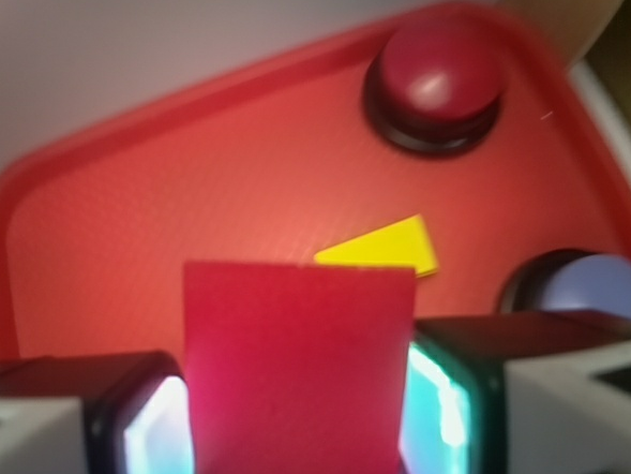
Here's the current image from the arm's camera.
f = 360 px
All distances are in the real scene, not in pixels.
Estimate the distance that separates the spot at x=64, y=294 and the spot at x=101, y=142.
10.5 cm
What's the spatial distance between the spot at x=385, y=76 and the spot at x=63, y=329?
25.1 cm
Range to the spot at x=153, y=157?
23.4 cm
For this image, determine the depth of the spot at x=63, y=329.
20.5 cm
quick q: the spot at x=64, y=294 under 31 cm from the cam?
yes
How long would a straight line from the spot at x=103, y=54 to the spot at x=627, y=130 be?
35.8 cm
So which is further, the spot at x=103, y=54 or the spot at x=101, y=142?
the spot at x=101, y=142
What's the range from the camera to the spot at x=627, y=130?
24.7 cm
